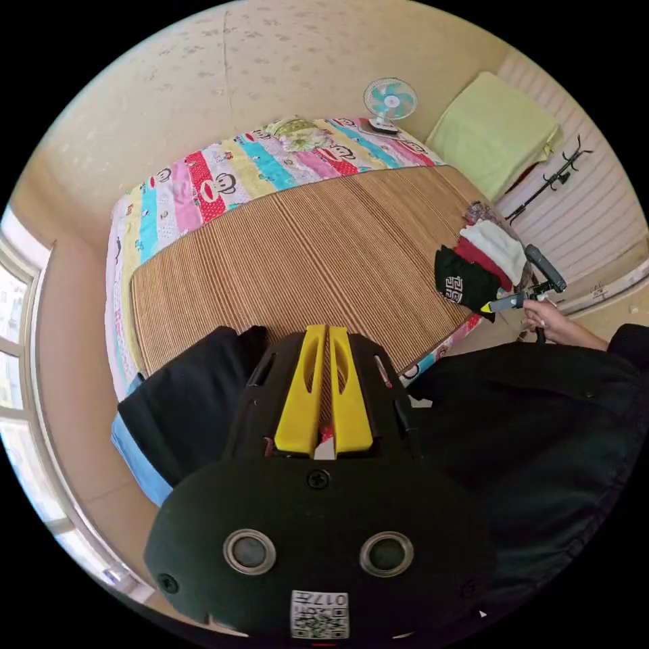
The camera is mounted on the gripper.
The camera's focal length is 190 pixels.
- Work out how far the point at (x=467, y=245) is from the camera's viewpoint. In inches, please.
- roughly 27.3 in
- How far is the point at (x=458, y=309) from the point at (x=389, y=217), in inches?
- roughly 19.4 in
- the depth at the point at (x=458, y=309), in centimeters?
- roughly 68.3 cm
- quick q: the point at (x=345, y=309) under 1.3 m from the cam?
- yes
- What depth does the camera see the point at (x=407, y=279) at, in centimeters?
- roughly 68.3 cm
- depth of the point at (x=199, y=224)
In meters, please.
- roughly 0.626 m
